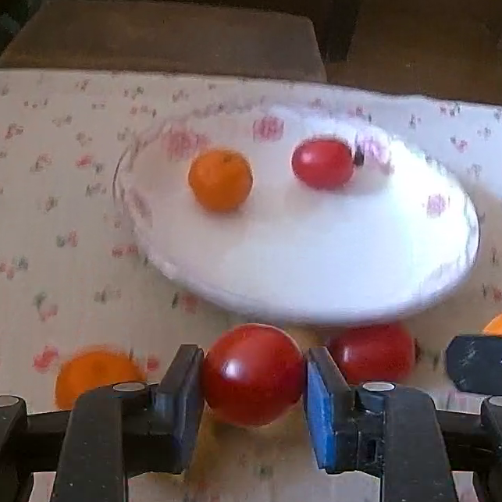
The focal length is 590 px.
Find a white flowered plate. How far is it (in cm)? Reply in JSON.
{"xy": [378, 250], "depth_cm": 30.3}
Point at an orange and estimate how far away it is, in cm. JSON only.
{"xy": [222, 179], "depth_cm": 29.8}
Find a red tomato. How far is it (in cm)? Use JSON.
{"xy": [252, 369], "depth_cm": 13.9}
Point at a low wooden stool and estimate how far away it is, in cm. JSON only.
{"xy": [113, 35], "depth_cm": 48.8}
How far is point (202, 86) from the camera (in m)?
0.442
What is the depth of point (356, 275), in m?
0.286
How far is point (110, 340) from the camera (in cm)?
23.9
